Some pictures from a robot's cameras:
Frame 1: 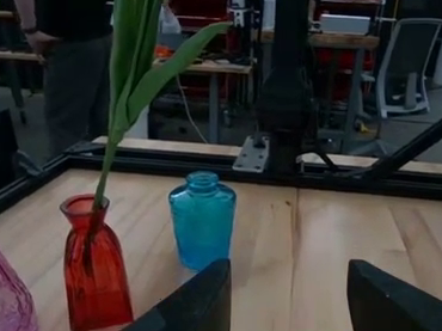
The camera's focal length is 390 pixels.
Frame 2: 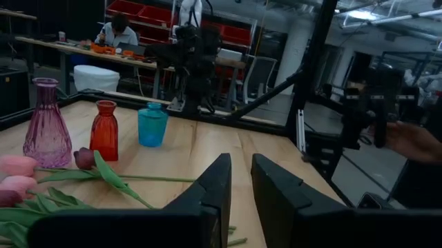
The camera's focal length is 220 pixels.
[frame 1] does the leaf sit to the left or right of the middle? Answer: left
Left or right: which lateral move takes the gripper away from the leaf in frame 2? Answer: right
